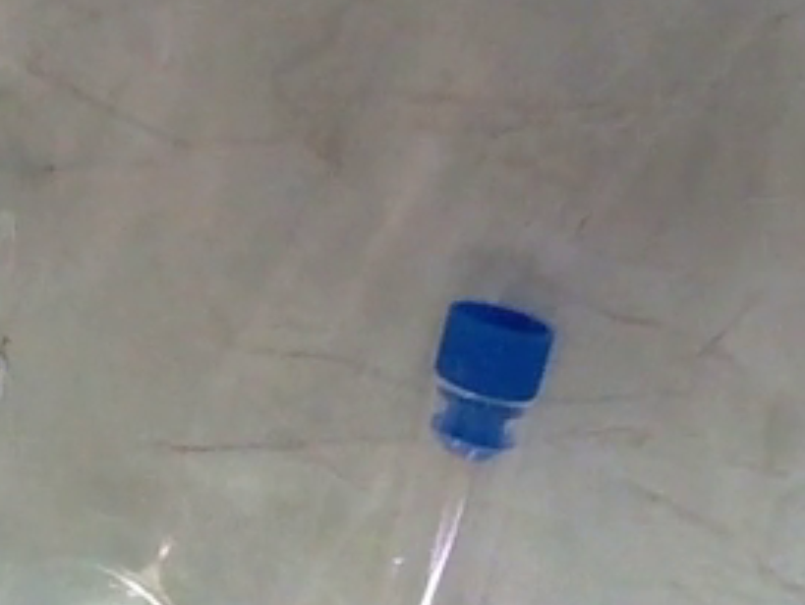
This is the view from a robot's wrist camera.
<question>For my lab report, what is the width of the small blue cap? I need it in inches.</question>
<answer>~0.6 inches</answer>
<question>Figure out the length of the small blue cap. I need it in inches.</question>
<answer>~0.9 inches</answer>
<question>camera to the small blue cap distance pls
I need it in inches.</question>
<answer>~6.3 inches</answer>
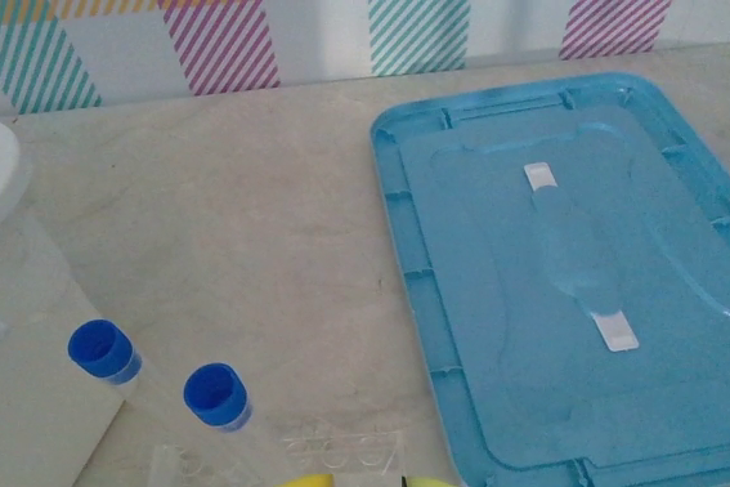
<question>For my lab report, what is the width of the blue lid at <101, 348>? I need it in inches.</question>
<answer>~0.6 inches</answer>
<question>Figure out the length of the blue lid at <101, 348>. I need it in inches.</question>
<answer>~0.8 inches</answer>
<question>camera to the blue cap at <215, 393> distance pls
I need it in inches.</question>
<answer>~5.5 inches</answer>
